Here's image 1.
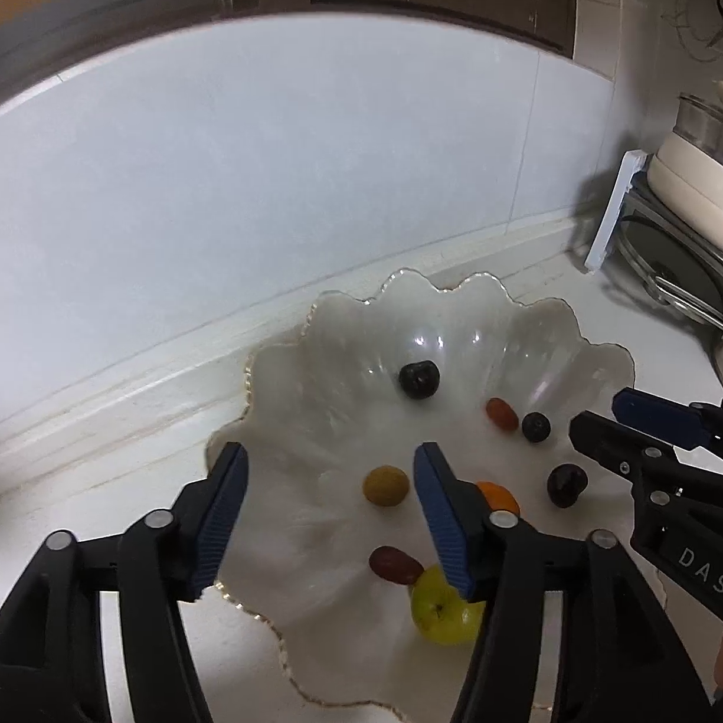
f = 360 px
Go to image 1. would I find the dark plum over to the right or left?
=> right
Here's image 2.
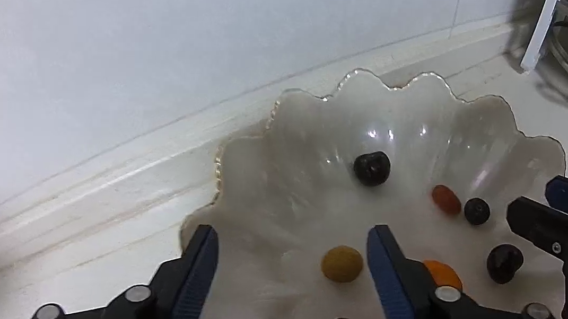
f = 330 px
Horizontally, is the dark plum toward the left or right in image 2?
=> right
